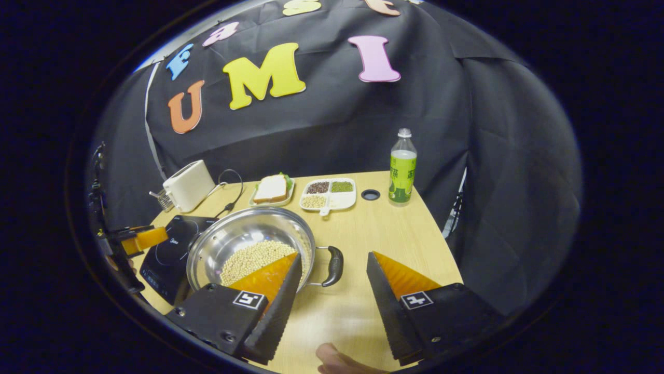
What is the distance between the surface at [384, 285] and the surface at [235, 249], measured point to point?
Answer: About 359 mm
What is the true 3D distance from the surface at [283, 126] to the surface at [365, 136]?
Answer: About 345 mm
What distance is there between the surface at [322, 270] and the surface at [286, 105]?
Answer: About 659 mm
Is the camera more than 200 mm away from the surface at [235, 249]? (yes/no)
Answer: Yes
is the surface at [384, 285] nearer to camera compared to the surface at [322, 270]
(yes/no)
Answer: Yes
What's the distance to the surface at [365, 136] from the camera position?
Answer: About 646 mm
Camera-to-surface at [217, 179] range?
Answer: About 739 mm
